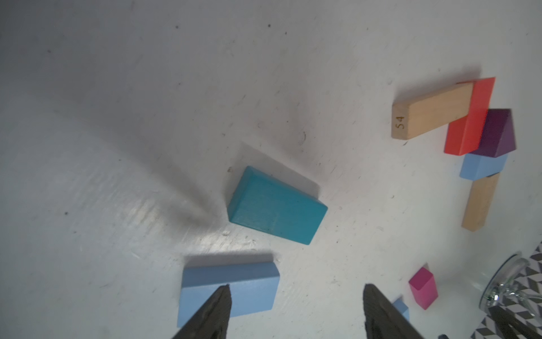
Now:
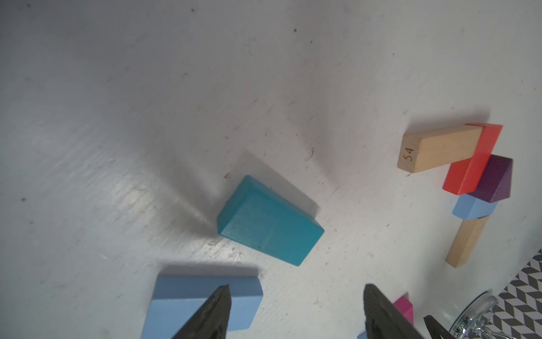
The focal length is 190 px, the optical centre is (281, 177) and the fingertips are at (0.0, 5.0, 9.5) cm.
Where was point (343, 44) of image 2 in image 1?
[316, 29]
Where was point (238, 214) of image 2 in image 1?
[244, 201]
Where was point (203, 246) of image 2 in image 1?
[219, 237]
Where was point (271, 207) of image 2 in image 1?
[273, 190]
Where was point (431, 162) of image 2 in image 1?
[424, 126]
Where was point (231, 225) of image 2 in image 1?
[239, 212]
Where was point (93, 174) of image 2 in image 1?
[117, 183]
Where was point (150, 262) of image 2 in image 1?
[175, 256]
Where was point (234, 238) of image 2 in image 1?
[244, 224]
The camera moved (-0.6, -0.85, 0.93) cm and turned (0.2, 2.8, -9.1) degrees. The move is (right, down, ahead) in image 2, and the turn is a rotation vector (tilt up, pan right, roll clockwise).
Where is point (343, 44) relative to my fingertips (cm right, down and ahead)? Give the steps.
In image 1: (316, 29)
Lens distortion: small, but non-square pixels can throw off triangulation
Depth ~ 10.1 cm
Right of the camera ~ 3.2 cm
Down from the camera ~ -6.6 cm
Offset = (right, down, depth) - fingertips = (3.2, -6.6, 10.1) - (0.0, 5.0, 9.5) = (3.2, -11.6, 0.6) cm
If I closed now, would that point be between the fingertips? no
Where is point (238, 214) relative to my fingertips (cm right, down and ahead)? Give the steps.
In image 1: (244, 201)
Lens distortion: small
Corrected for the turn = (244, 201) rotated by (-0.2, -2.8, 9.1) degrees = (231, 195)
Shift in y = 195 - 214 = -19 px
Pixels from centre = 195 - 177 = 18 px
Depth = (focal length * move down - pixels from centre * move ahead) / shift = (190 * (-0.85) - 18 * 0.93) / (-19) = (-161.5 - 16.74) / (-19) = -178.24 / (-19) = 9.4 cm
Right of the camera ~ -2.2 cm
Down from the camera ~ 1.7 cm
Offset = (right, down, depth) - fingertips = (-2.2, 1.7, 9.4) - (0.0, 5.0, 9.5) = (-2.2, -3.3, -0.1) cm
If I closed now, would that point be between the fingertips? no
